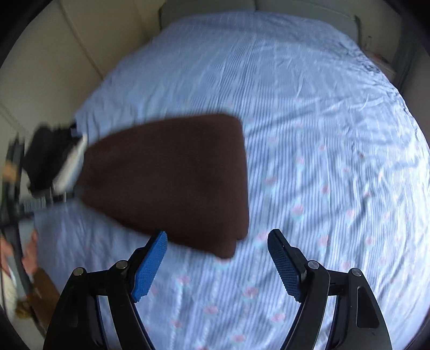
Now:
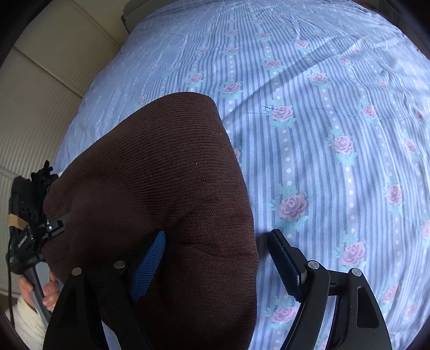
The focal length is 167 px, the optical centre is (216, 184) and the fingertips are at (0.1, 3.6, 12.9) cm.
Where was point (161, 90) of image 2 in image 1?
[205, 105]
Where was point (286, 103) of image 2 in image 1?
[276, 136]
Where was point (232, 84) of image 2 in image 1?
[251, 117]
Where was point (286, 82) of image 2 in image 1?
[280, 124]
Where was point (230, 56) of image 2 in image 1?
[253, 97]
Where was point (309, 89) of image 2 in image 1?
[291, 131]
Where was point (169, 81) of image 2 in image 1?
[212, 101]
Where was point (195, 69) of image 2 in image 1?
[230, 98]
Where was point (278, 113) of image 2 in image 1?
[271, 139]
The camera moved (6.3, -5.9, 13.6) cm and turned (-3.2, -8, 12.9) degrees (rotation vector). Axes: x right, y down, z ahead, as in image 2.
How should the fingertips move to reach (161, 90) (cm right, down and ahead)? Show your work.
In image 1: (205, 105)
Lens distortion: too large to triangulate
Depth ≈ 21.4 cm
Right of the camera ≈ -8.4 cm
Down from the camera ≈ -14.2 cm
From the fingertips = (right, down, depth) - fingertips = (-8.4, -14.2, 21.4) - (0.1, 3.6, 12.9) = (-8.5, -17.8, 8.5) cm
Would the fingertips close on that exact spot? no
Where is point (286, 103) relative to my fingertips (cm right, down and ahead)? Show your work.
In image 1: (276, 136)
Lens distortion: too large to triangulate
Depth ≈ 13.5 cm
Right of the camera ≈ 6.6 cm
Down from the camera ≈ -7.7 cm
From the fingertips = (right, down, depth) - fingertips = (6.6, -7.7, 13.5) - (0.1, 3.6, 12.9) = (6.5, -11.3, 0.6) cm
Would the fingertips close on that exact spot? no
